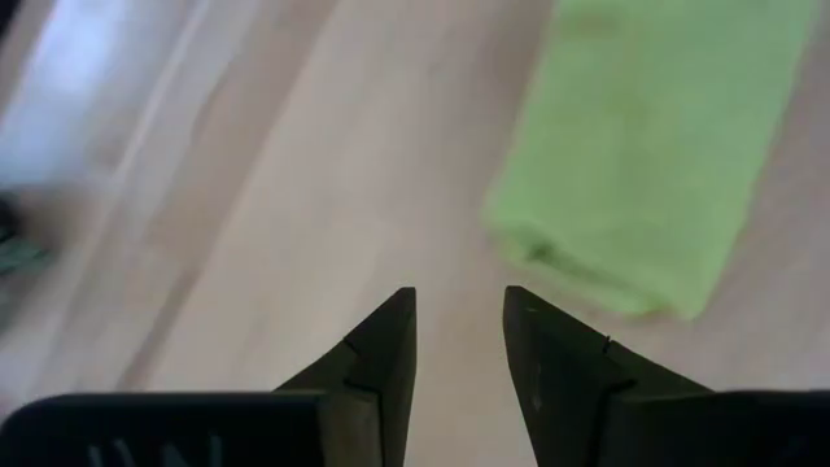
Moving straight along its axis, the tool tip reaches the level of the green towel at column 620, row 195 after 9.9 cm.
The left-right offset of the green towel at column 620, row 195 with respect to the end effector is 8.6 cm to the right.
